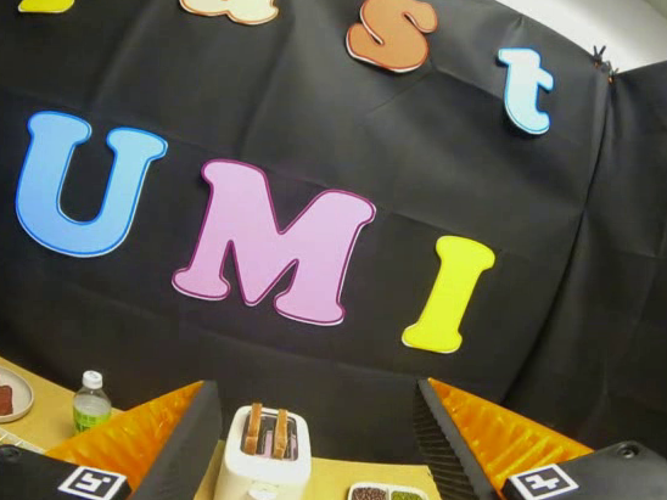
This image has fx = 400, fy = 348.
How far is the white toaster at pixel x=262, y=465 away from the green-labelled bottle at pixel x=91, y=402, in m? 0.260 metres
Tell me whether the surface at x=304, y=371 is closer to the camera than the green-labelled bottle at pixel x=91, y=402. no
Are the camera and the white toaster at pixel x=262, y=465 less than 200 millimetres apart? no
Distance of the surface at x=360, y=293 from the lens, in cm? 81.2 centimetres
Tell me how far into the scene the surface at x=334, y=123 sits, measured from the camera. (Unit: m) 0.781 metres
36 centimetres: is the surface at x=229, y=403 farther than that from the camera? yes
